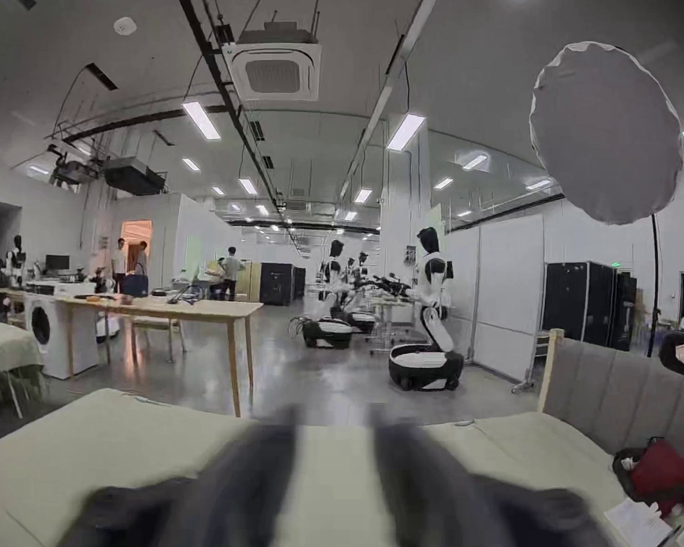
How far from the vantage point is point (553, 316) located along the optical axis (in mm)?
3349

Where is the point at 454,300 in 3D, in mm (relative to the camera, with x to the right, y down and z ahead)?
(1616, 369, 3583)

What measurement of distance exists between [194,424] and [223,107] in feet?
15.125

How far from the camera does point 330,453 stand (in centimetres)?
68.9

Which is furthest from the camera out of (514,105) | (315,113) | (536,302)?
(315,113)

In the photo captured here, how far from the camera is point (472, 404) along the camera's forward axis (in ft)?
6.356

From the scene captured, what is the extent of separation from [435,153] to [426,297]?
563.8cm

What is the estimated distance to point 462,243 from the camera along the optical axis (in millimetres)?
3492

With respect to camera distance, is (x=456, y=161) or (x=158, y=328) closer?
(x=158, y=328)

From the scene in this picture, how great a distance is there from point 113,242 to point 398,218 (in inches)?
295.42

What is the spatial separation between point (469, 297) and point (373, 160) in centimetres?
488.4

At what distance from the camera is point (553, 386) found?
84.6cm

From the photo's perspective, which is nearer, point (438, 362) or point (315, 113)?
point (438, 362)

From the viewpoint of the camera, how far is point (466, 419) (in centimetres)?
169.9

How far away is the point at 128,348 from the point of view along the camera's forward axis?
8.473ft

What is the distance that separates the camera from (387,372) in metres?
2.850

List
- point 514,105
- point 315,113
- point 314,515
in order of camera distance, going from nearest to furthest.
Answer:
1. point 314,515
2. point 514,105
3. point 315,113

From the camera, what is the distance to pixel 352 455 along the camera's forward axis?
67.8 centimetres

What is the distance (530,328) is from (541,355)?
1.286m

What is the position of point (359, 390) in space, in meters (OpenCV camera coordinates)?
(0.171, 1.093, 2.321)

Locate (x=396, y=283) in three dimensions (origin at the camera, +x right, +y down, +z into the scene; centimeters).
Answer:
(47.7, 8.1, 228.5)

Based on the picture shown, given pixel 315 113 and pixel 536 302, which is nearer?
pixel 536 302

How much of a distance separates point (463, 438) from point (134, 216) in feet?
26.214
